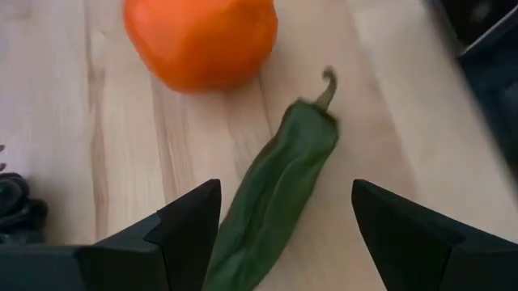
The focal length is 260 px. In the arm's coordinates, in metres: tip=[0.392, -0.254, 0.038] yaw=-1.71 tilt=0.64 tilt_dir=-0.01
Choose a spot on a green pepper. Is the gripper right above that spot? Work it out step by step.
Green pepper: at (275, 194)
Spot straight below the gripper: (286, 197)
Gap right in the image ≈ -0.005 m
Gap up in the image ≈ 0.001 m
Image right, in the arm's axes = (cos(yaw), sin(yaw)) = (cos(-1.71), sin(-1.71)) = (-0.139, -0.990)
Image up, in the arm's axes = (-sin(yaw), cos(yaw)) = (0.990, -0.139)
Move = gap right × image right + gap up × image up = -0.005 × (-0.139, -0.990) + 0.001 × (0.990, -0.139) = (0.002, 0.005) m
New position = tip + move = (0.392, -0.254) + (0.002, 0.005) = (0.394, -0.249) m
Length of the move = √(0.002² + 0.005²) = 0.005 m
Lined up (within 0.02 m)? 0.005 < 0.02, so yes
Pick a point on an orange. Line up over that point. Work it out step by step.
Orange: at (201, 40)
Spot straight below the gripper: (286, 197)
Gap right in the image ≈ -0.034 m
Gap up in the image ≈ 0.066 m
Image right, in the arm's axes = (cos(yaw), sin(yaw)) = (cos(-1.71), sin(-1.71)) = (-0.139, -0.990)
Image up, in the arm's axes = (-sin(yaw), cos(yaw)) = (0.990, -0.139)
Move = gap right × image right + gap up × image up = -0.034 × (-0.139, -0.990) + 0.066 × (0.990, -0.139) = (0.070, 0.024) m
New position = tip + move = (0.392, -0.254) + (0.070, 0.024) = (0.462, -0.230) m
Length of the move = √(0.070² + 0.024²) = 0.074 m
Lined up before the move (within 0.02 m)? 0.074 ≥ 0.02, so no
